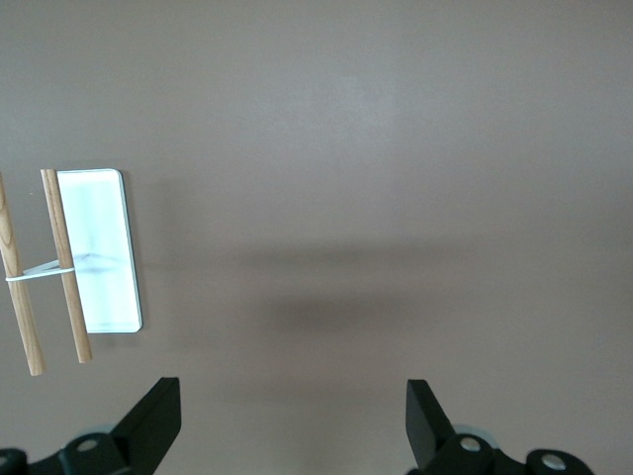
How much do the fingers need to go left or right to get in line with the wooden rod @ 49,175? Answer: Left by 29.2 cm
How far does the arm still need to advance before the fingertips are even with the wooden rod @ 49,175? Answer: 27.2 cm
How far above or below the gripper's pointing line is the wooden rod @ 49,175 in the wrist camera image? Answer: Up by 11.3 cm
